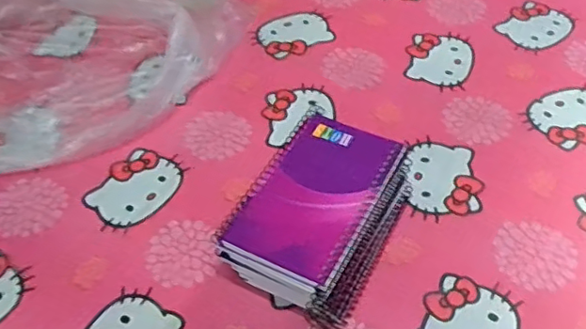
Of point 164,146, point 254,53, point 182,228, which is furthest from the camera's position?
point 254,53

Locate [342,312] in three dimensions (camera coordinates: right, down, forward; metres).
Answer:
(0.039, 0.112, 0.435)

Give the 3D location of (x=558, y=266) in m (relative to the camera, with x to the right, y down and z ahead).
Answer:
(0.212, 0.082, 0.435)

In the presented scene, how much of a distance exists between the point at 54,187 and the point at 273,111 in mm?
212

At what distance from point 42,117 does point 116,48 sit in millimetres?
120

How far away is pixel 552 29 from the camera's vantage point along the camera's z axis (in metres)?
0.607

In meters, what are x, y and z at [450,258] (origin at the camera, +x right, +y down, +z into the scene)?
(0.129, 0.077, 0.457)

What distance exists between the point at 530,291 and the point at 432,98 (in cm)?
22.1

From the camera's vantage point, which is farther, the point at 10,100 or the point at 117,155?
the point at 10,100

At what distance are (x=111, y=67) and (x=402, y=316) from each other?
0.419 meters

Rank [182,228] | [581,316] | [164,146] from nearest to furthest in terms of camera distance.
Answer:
[581,316], [182,228], [164,146]

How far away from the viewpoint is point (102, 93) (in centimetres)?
63.3

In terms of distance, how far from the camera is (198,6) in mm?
640

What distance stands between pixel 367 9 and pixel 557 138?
0.904ft

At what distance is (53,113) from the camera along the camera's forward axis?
605 mm

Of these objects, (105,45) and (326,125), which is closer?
(326,125)

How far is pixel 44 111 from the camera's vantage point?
23.78 inches

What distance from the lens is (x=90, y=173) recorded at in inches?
22.38

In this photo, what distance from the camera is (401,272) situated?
1.505 ft

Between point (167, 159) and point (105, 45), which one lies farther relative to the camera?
point (105, 45)

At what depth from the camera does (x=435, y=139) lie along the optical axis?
21.07 inches

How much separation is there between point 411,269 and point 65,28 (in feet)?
1.605

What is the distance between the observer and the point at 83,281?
19.82 inches
